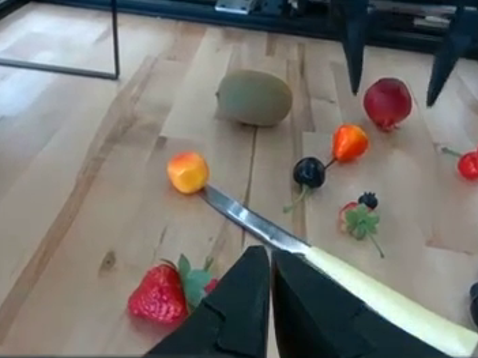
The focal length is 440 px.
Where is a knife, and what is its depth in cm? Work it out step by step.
Position in the image: (335, 264)
Opposite edges: (206, 201), (473, 351)
Span in pixels = √((473 − 206)² + (351 − 201)²) = 306 px
True span ≈ 19.3 cm
Distance from the camera = focal length × true span / span in pixels = 440 × 19.3 / 306 = 27.8 cm
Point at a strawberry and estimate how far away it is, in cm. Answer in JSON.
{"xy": [160, 296], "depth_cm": 23.7}
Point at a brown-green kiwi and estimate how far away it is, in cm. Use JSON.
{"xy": [253, 98], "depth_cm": 40.7}
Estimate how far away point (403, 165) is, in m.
0.402
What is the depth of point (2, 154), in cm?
35.6
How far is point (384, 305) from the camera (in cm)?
26.2
